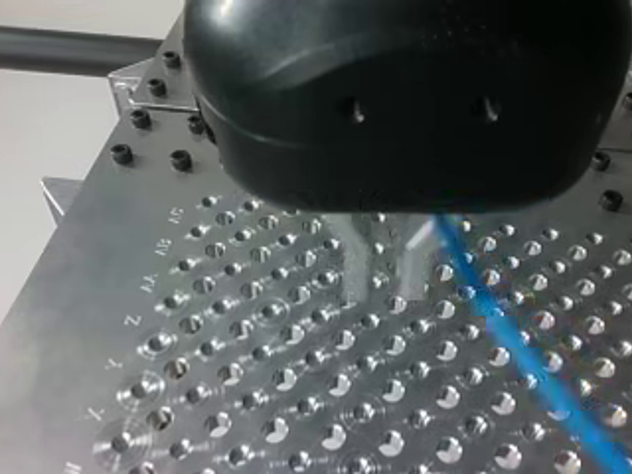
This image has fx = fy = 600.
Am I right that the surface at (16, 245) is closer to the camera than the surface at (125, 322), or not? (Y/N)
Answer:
N.
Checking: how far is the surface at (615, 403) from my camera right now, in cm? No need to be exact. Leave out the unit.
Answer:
21
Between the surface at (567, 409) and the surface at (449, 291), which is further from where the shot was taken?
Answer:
surface at (449, 291)
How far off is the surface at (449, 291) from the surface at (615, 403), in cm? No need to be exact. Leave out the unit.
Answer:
7
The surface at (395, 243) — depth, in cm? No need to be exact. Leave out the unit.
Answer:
27
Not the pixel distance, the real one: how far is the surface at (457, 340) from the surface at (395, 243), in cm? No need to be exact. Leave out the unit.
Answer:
5
